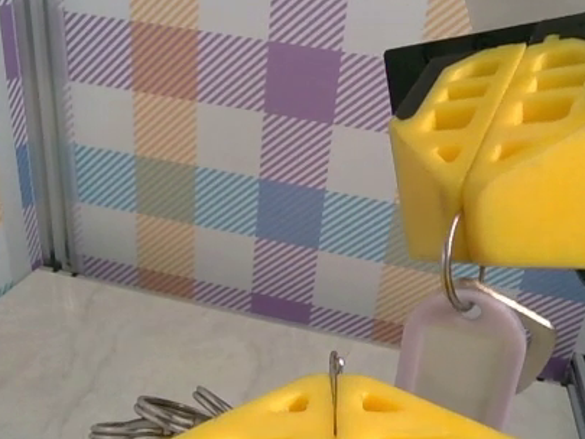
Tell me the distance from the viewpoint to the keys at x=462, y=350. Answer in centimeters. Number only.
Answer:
10.4
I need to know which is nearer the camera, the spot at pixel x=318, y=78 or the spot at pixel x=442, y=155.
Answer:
spot at pixel x=442, y=155
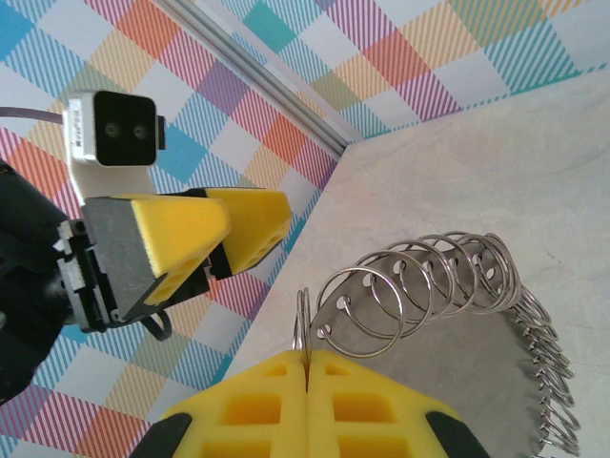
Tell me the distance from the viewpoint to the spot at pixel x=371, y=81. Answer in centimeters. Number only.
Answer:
68.6
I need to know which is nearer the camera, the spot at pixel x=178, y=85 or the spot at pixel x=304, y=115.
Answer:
spot at pixel x=178, y=85
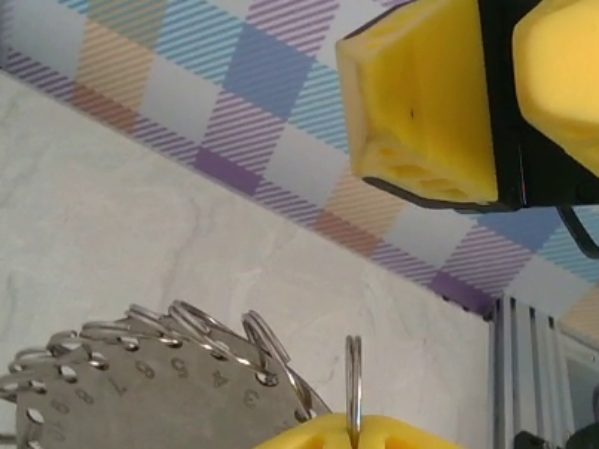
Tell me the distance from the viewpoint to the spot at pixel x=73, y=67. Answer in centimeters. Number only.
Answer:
75.1
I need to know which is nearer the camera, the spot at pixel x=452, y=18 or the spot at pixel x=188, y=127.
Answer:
spot at pixel x=452, y=18
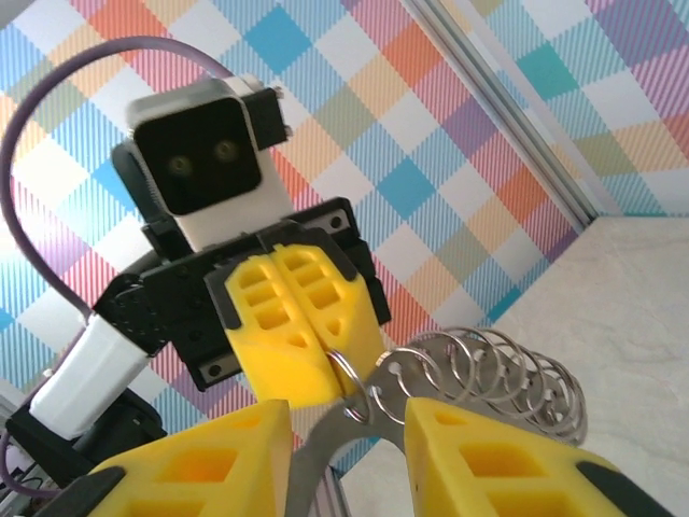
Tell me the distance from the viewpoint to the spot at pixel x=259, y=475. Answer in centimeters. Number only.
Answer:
6.5
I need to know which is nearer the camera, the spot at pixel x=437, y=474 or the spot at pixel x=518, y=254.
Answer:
spot at pixel x=437, y=474
